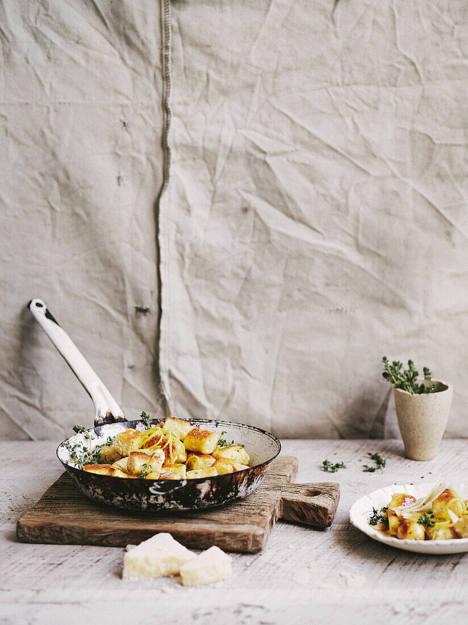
width of the beige ceramic cup? Answer in meters. Round it.
Answer: To grasp the beige ceramic cup, the gripper must open about 0.07m.
Looking at this picture, how long is the beige ceramic cup? Answer in meters. Round it.
Answer: The physical length of the beige ceramic cup comes to roughly 0.11m.
Judging from the image, how far is the piece of cheese at (155, 558) from the beige ceramic cup at (423, 419)? Answer in meters. Round it.
Answer: The 3D distance between the piece of cheese at (155, 558) and the beige ceramic cup at (423, 419) comes to 0.44m.
